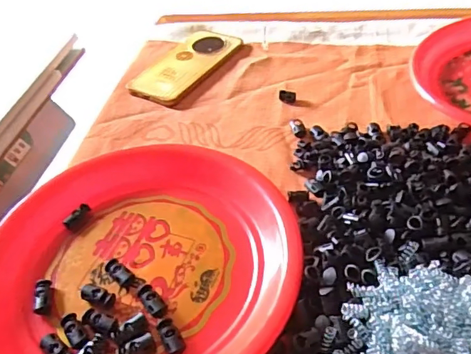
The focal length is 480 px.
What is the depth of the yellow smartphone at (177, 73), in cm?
61.6
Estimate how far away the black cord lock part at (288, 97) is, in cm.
55.2
